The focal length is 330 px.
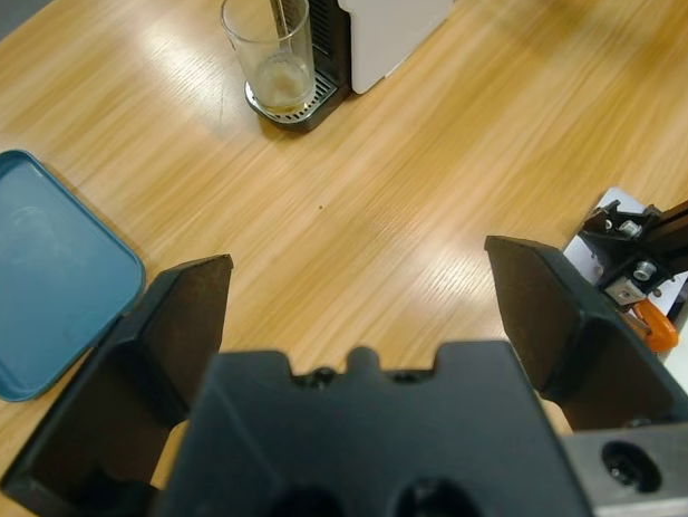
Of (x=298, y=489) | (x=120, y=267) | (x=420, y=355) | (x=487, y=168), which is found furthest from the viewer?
(x=487, y=168)

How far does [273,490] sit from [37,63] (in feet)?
1.926

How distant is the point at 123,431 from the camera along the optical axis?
0.070m

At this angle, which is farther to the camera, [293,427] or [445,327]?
[445,327]

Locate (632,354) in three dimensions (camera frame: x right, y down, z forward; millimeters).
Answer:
(58, 19, 63)

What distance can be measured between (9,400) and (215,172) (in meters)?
0.282

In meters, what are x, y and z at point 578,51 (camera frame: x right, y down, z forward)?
(0.289, -0.254, 0.408)

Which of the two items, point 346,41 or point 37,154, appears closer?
point 346,41

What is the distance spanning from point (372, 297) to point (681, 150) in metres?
0.398

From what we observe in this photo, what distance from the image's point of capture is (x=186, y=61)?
0.408 meters

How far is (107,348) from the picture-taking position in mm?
70

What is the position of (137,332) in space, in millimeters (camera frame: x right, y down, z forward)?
(-45, 16, 74)

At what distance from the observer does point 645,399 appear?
0.059m

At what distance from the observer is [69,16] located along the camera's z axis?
1.429 ft

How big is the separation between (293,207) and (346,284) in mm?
99

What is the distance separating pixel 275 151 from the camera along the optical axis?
370 mm

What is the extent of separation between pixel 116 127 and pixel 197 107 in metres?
0.091

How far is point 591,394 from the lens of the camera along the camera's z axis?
2.86 inches

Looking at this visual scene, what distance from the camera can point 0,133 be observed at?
1.258ft

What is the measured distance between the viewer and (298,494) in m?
0.039

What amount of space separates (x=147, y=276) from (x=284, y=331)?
147 mm

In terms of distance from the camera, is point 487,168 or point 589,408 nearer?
point 589,408

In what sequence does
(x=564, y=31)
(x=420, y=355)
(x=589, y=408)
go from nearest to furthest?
(x=589, y=408) → (x=420, y=355) → (x=564, y=31)
